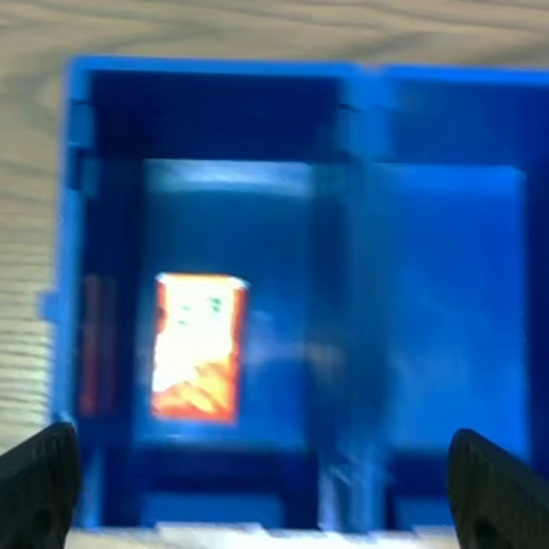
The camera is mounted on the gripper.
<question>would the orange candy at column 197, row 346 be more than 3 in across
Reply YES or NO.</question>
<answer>NO</answer>
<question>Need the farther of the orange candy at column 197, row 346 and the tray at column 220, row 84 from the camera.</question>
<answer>the orange candy</answer>
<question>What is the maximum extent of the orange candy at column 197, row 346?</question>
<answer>0.065 m</answer>
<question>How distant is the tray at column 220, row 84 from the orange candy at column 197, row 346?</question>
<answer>0.112 m</answer>
